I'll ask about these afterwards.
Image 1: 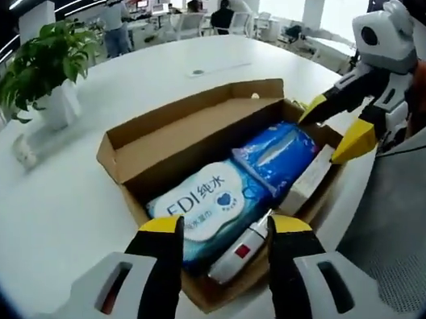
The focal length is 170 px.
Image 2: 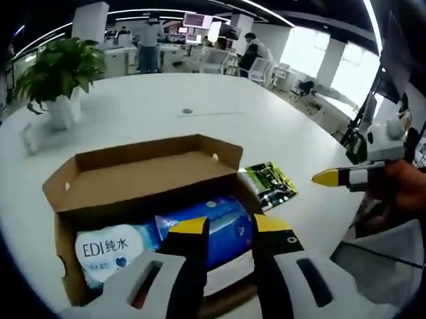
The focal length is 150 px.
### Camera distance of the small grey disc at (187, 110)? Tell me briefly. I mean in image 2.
Maybe 531 mm.

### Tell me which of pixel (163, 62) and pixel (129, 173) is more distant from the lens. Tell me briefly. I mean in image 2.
Pixel (163, 62), I'd say.

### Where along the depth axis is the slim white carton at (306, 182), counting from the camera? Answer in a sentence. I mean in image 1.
It's 197 mm away.

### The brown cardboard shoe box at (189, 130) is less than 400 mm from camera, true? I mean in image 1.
yes

